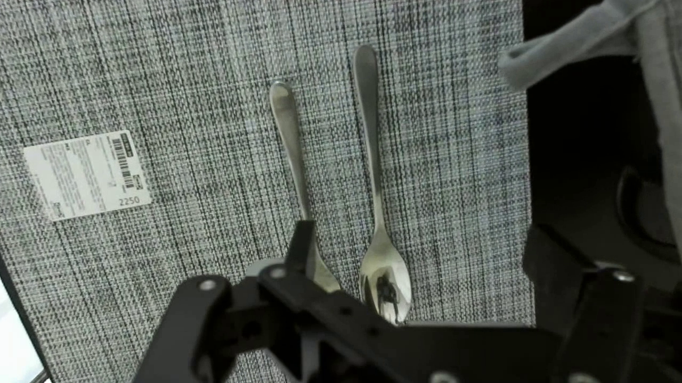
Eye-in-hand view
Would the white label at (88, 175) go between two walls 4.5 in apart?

Yes

